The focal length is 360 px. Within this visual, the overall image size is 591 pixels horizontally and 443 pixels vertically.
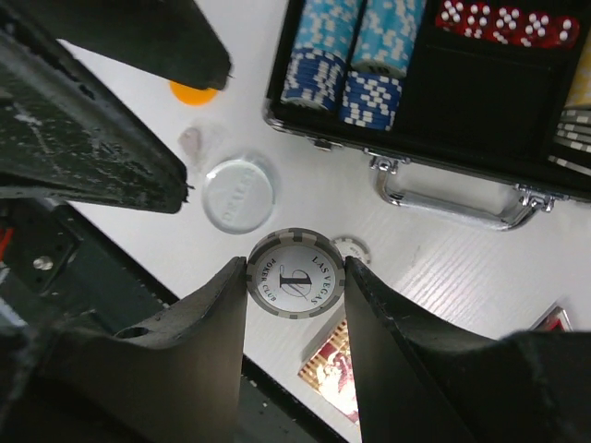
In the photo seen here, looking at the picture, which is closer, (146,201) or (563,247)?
(146,201)

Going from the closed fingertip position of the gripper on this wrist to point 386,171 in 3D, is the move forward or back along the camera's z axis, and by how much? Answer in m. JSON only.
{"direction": "forward", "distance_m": 0.108}

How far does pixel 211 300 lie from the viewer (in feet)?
0.32

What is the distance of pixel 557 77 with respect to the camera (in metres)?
0.24

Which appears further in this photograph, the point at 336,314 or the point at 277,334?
the point at 277,334

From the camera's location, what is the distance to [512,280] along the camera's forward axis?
273 millimetres

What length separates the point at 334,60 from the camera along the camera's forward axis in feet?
0.81

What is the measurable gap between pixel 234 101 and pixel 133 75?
9.8 centimetres

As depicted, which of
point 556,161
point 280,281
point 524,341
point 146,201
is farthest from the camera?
point 556,161

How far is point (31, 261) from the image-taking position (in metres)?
0.34

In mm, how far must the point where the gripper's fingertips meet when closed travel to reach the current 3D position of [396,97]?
154

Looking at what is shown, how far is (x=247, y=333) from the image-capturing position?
73mm

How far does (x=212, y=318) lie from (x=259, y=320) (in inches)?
0.44

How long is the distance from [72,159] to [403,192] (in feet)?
0.82

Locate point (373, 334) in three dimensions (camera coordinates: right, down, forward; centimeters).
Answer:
(1.5, 2.2, 7.2)

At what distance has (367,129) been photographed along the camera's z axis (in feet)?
0.80

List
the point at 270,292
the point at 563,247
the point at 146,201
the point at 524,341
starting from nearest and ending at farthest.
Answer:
the point at 524,341 < the point at 146,201 < the point at 270,292 < the point at 563,247

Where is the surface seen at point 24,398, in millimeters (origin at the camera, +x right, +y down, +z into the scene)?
(-24, 15, 31)

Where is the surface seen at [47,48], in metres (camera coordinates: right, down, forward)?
(-0.040, -0.028, 0.057)

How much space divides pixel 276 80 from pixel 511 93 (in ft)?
0.55

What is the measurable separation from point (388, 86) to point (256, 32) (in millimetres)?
130

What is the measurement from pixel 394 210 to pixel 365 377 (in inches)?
9.75

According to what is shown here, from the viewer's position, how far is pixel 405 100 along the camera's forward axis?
259 millimetres

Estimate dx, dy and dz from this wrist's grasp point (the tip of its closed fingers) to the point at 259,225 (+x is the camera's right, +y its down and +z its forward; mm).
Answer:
(-32, -15, 154)

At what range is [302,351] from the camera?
0.31 m

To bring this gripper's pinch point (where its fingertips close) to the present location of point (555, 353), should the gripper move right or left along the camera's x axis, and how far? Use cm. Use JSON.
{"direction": "right", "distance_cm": 2.5}

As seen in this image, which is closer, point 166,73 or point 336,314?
point 336,314
